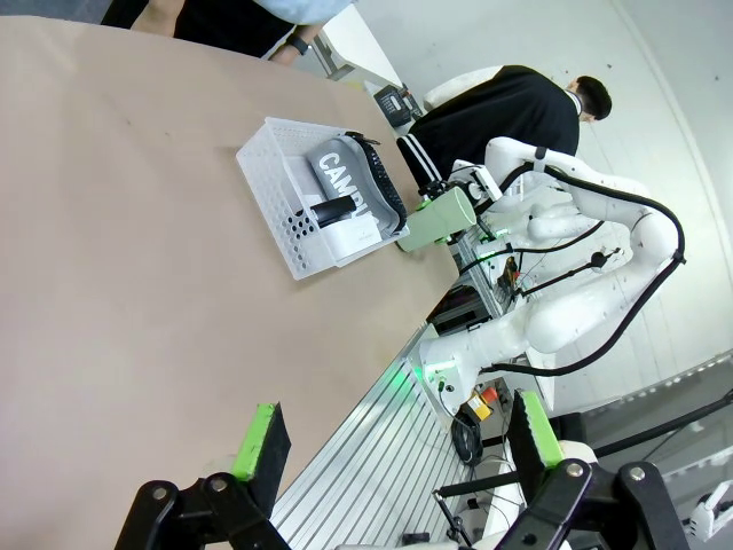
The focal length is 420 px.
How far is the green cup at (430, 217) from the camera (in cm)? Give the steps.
Real span: about 7.1 cm
Edges: (425, 206), (441, 238)
Span in pixels = sqrt((441 - 425)^2 + (238 - 206)^2) = 36 px
Depth = focal length * real span / span in pixels = 420 * 7.1 / 36 = 82.8 cm
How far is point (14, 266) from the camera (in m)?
0.243
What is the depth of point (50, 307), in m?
0.263
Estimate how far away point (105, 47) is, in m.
0.383
